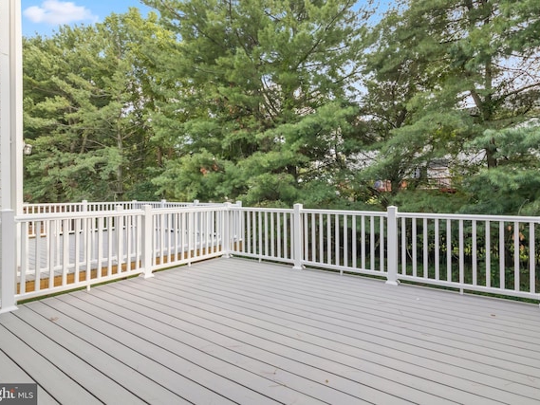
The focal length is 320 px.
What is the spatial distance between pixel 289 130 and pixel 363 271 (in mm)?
3612

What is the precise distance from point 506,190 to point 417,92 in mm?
2963

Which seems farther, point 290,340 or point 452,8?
point 452,8

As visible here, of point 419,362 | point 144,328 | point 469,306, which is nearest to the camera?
point 419,362

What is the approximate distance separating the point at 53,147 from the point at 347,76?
11.1m

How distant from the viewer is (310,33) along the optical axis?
692cm

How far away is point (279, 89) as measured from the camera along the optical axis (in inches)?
311

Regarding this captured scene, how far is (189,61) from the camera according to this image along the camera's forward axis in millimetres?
7819

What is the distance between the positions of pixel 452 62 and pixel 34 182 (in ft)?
46.2

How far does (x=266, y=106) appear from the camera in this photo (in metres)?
7.93

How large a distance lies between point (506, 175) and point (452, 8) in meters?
3.61

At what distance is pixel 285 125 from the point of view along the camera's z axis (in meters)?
6.78

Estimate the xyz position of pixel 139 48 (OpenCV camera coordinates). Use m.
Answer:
(-4.83, -5.72, 11.96)

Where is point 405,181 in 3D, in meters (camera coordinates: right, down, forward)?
(2.97, -0.46, 6.93)

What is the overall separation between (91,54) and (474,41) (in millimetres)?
12928

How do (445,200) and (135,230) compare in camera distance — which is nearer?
(135,230)

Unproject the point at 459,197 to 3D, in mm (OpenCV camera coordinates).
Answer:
(3675, -93, 6115)

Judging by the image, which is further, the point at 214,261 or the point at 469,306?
the point at 214,261

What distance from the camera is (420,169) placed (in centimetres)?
671

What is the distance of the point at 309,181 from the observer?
747 cm

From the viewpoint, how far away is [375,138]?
7277 millimetres

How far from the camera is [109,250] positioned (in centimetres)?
393

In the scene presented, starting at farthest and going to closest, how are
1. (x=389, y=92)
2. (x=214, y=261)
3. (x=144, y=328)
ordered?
(x=389, y=92), (x=214, y=261), (x=144, y=328)
